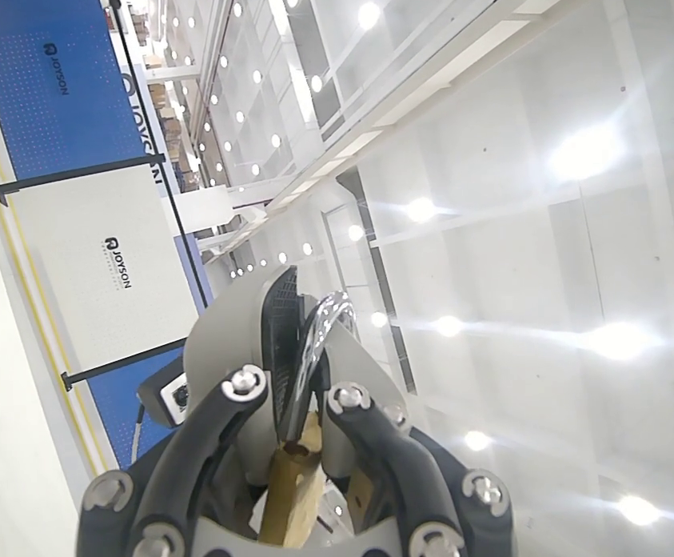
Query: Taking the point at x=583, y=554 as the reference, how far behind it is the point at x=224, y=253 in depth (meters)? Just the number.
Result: 3.98
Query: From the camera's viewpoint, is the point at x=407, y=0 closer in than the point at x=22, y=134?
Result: no
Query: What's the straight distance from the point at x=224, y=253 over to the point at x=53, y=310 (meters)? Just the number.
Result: 8.43
